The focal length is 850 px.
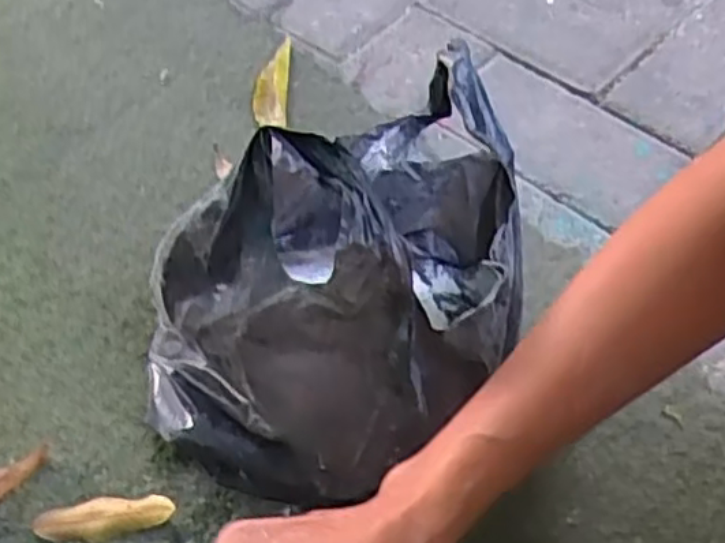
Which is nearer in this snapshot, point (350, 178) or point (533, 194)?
point (350, 178)

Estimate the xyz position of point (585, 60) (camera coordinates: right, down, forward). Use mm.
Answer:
(200, -190, 762)

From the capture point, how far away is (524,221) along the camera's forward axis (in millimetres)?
661

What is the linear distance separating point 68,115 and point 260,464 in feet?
1.320

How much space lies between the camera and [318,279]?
0.605 meters

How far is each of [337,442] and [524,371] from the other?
148 millimetres

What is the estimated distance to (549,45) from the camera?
2.554ft

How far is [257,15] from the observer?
2.752 feet

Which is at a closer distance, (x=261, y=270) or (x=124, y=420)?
(x=261, y=270)

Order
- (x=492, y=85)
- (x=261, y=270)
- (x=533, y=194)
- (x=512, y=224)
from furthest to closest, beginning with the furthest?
(x=492, y=85) → (x=533, y=194) → (x=512, y=224) → (x=261, y=270)

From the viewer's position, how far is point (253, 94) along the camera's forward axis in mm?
740

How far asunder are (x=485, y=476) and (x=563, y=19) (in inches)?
22.44

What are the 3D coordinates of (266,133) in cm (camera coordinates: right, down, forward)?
(-4.7, -6.8, 41.5)

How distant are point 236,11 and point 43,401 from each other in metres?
0.438

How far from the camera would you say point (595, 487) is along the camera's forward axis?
534mm

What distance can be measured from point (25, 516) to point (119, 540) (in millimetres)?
64

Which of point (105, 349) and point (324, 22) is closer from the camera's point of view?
point (105, 349)

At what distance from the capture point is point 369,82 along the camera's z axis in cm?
75.5

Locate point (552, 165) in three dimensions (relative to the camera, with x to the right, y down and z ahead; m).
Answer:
(0.155, -0.086, 0.689)

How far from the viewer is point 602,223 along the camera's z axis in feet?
2.157

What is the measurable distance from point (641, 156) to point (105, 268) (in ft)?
1.437

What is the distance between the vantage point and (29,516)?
541 millimetres

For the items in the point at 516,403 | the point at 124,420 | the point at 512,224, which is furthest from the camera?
the point at 124,420
